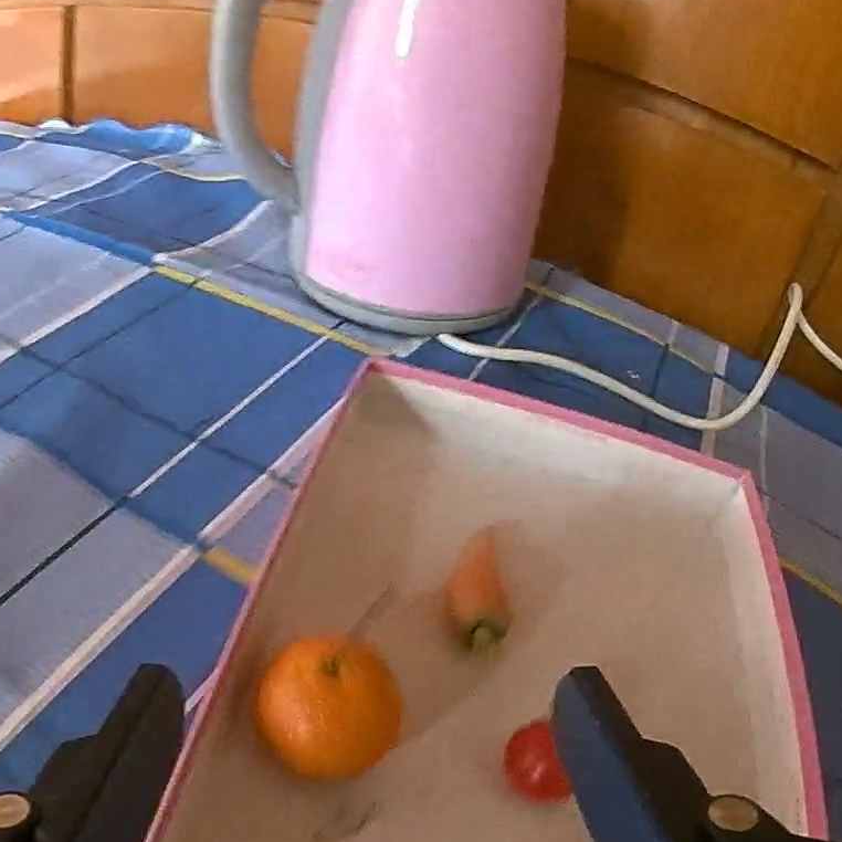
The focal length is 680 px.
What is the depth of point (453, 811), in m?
0.176
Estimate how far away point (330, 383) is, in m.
0.317
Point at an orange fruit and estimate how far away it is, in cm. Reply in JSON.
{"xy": [325, 703], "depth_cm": 16.3}
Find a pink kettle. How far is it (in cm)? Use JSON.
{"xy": [429, 105], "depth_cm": 28.3}
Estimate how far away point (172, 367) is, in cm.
31.2
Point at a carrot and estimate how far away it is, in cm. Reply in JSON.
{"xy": [479, 609], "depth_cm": 20.8}
